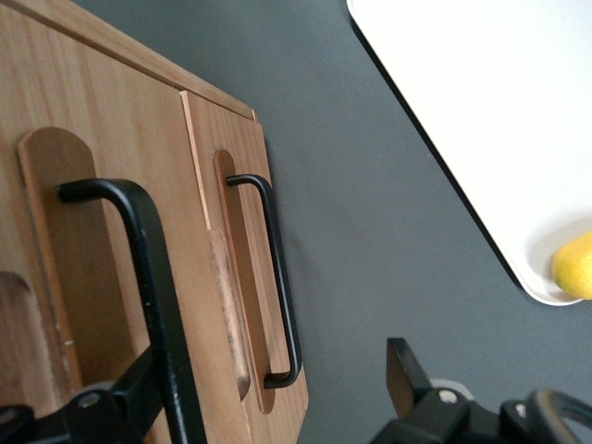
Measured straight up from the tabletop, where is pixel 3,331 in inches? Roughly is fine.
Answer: 12
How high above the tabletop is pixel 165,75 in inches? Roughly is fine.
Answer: 7
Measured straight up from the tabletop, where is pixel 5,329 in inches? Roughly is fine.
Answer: 12
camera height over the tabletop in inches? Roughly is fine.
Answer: 15
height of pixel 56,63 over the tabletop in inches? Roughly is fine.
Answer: 10
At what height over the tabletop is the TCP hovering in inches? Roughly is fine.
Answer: 10
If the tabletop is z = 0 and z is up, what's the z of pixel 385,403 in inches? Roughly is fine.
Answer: 0
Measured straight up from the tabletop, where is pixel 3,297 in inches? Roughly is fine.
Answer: 12
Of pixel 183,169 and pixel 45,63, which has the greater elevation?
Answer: pixel 45,63
